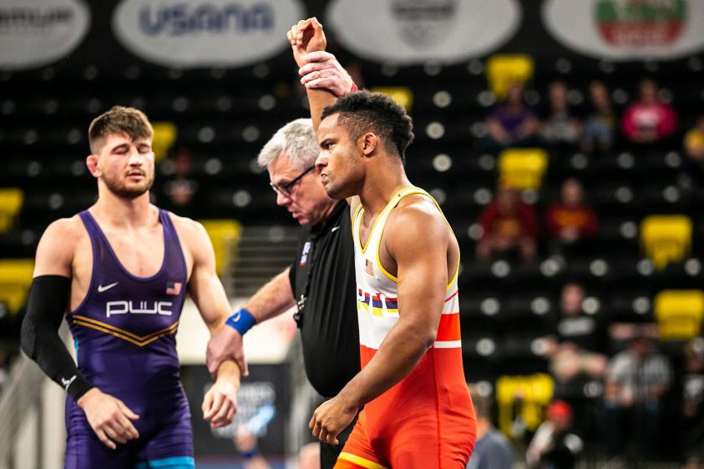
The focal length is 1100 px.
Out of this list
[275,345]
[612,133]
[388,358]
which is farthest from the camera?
[612,133]

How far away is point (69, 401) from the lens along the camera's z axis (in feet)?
13.9

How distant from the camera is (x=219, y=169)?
47.0 ft

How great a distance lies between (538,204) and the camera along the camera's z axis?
13528 mm

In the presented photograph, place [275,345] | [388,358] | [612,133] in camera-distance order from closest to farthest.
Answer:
[388,358]
[275,345]
[612,133]

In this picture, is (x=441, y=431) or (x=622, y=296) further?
(x=622, y=296)

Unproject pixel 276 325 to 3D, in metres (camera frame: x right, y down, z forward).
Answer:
(-0.78, 0.94, 11.39)

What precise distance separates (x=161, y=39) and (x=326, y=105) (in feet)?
41.0

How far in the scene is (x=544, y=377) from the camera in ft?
35.0

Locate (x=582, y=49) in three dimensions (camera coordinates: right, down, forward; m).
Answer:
(3.33, -2.67, 15.97)

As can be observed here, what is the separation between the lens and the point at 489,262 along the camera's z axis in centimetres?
1235

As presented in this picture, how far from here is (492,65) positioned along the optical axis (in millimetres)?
15660

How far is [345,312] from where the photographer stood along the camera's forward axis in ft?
13.4

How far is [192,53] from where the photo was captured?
16.0 meters

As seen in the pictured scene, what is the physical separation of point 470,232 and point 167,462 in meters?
9.02

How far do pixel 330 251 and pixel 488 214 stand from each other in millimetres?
8833

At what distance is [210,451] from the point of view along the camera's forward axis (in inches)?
389

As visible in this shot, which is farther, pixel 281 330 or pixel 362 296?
pixel 281 330

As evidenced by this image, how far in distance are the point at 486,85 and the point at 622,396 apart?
6783 millimetres

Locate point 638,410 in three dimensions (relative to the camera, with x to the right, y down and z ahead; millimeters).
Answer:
(2557, 1569, 9888)

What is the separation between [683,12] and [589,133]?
278 centimetres

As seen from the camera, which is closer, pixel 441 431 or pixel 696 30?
pixel 441 431

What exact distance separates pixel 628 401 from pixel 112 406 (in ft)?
22.2
